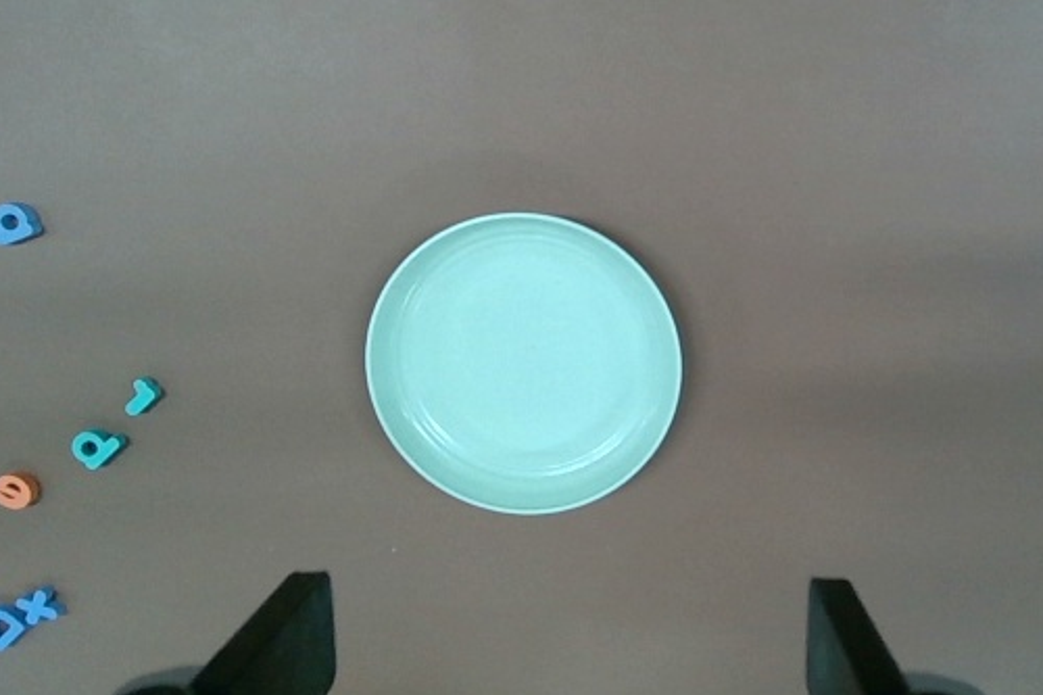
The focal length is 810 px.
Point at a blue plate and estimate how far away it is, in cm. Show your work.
Location: (522, 339)
Opposite edges: (366, 363), (681, 363)
Size in the image = 681 − 366 = 315 px
Real size ≈ 19.9 cm
Depth = focal length × real size / size in the image = 810 × 19.9 / 315 = 51.2 cm
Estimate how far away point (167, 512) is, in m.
0.565
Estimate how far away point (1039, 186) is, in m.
0.498
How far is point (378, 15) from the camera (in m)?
0.484
